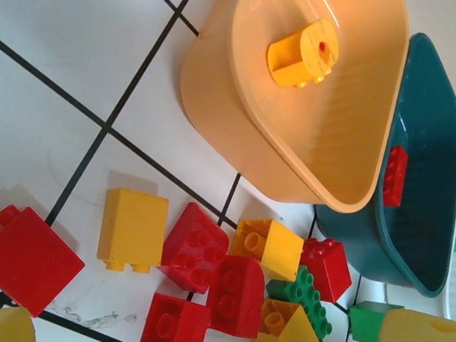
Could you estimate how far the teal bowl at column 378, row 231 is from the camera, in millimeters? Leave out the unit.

266

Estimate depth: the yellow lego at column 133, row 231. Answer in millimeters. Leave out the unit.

186

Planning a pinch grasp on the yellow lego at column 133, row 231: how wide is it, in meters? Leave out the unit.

0.034

